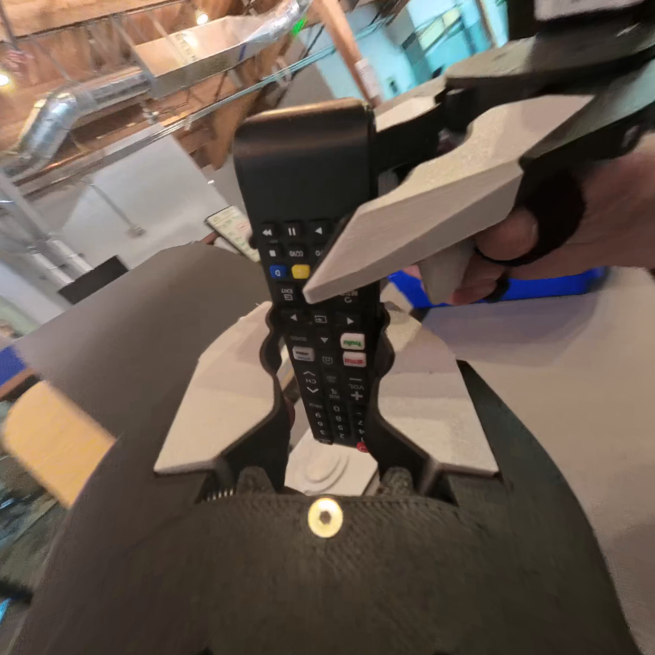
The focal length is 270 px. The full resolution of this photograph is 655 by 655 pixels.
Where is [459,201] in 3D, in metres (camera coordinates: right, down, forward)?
(0.035, -0.033, 0.072)

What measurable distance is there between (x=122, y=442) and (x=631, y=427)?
0.346 meters

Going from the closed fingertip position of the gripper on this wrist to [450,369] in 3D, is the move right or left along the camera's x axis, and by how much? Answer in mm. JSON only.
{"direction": "right", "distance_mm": 38}

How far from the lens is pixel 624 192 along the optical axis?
0.114m

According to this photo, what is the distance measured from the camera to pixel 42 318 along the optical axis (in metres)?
2.853

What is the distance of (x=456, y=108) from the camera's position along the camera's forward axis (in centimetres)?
11.8

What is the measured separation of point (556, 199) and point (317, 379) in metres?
0.112

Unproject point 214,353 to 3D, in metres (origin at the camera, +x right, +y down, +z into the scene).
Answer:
(-0.038, 0.009, 0.093)

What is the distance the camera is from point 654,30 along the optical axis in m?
0.092

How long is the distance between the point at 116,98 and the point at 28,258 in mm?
2037

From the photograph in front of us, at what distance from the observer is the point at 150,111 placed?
9.727 feet

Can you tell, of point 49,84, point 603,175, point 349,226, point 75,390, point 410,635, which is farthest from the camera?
point 49,84

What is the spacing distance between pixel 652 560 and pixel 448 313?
0.356 m

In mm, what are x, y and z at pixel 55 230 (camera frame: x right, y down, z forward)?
(-3326, -1189, 3356)

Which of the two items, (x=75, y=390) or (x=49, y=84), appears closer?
(x=75, y=390)

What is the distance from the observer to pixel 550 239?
10.1 centimetres

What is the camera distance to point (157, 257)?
0.527 metres

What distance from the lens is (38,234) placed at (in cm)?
299.4

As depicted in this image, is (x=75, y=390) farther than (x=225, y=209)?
No

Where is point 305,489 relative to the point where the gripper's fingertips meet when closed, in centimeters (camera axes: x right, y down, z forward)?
(-3.1, 23.4, 23.6)

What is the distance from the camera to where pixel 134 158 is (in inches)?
150.29

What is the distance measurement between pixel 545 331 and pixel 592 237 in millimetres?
257

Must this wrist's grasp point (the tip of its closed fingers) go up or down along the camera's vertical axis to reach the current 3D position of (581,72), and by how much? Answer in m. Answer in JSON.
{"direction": "up", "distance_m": 0.072}

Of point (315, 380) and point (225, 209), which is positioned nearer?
point (315, 380)

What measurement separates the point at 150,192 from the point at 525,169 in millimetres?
5002

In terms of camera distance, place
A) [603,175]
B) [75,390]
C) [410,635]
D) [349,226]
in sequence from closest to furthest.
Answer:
[410,635] → [349,226] → [603,175] → [75,390]

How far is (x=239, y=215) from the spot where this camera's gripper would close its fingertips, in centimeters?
156.0
